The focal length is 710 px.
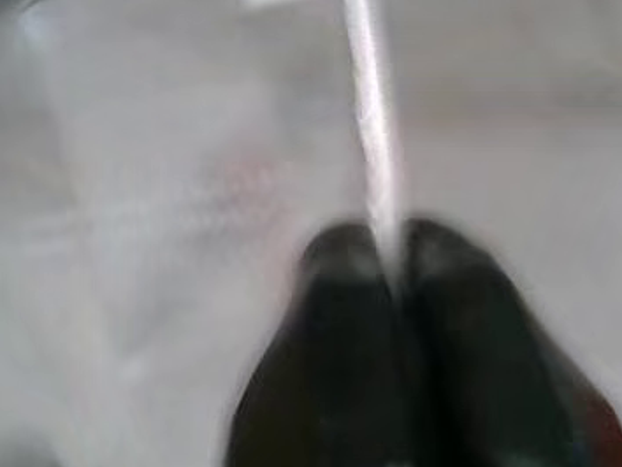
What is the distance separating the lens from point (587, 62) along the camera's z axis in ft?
2.81

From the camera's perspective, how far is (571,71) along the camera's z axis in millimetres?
854

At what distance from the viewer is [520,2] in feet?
2.85

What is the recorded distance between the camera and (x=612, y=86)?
2.793 feet

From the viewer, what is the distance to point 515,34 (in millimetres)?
861

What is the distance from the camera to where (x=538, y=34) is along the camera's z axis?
0.86m

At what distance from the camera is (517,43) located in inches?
33.85

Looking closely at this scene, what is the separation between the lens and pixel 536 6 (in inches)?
34.14
